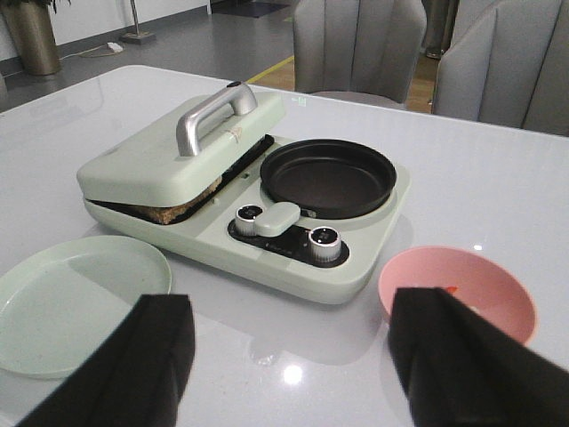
Depth-wise, of point <556, 66> and point <26, 363>, the nearer is point <26, 363>.
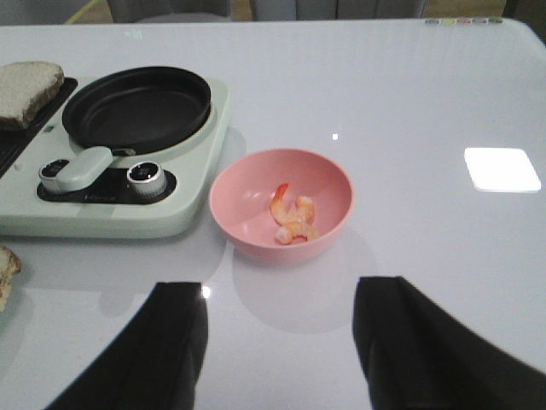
Depth-wise, of point <72, 243> and point <505, 342>, the nearer is point <505, 342>.
